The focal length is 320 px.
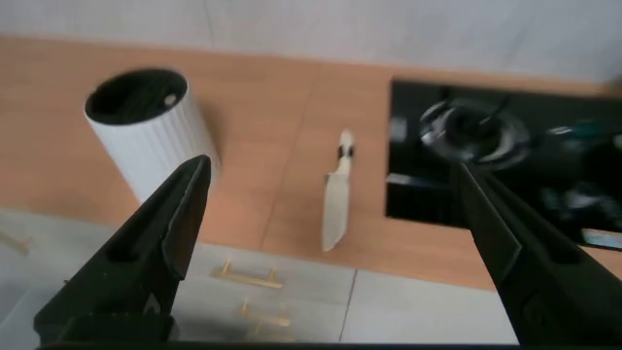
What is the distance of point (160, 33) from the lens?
35.24 inches

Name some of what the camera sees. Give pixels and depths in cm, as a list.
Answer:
- holder (154, 126): 40.1 cm
- knife (336, 192): 53.8 cm

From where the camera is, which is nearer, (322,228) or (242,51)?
(322,228)

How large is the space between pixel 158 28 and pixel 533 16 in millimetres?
930

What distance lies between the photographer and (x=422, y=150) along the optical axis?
609 mm

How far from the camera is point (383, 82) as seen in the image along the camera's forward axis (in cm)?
76.2

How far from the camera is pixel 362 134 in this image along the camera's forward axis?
64.3cm

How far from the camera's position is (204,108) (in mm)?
708

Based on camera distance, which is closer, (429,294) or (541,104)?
(429,294)

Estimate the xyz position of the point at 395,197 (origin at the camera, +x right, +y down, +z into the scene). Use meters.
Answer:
(0.146, 0.038, 0.542)

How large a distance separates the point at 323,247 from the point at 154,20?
801 millimetres

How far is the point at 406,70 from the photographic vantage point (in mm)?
796

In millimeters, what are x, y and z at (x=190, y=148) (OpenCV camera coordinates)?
(-176, -40, 468)

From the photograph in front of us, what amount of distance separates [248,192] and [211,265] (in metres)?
0.142

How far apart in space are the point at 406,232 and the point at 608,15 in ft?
2.110

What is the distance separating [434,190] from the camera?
548mm

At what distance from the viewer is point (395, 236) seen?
49.5 cm
